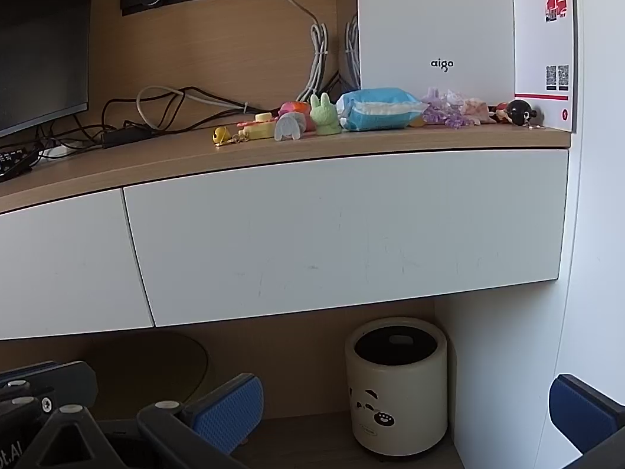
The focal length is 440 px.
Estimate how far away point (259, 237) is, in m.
0.419
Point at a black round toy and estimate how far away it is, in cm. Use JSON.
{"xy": [523, 112], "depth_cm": 49.2}
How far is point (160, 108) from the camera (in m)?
0.826
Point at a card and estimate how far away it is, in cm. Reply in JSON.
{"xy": [552, 40], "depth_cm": 44.3}
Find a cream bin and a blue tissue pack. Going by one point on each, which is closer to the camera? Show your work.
Cream bin: pixel (399, 386), depth ≈ 83.2 cm
Blue tissue pack: pixel (381, 109), depth ≈ 42.9 cm
Comparison: 42.9 < 83.2
Closer: blue tissue pack
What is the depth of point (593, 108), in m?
0.392
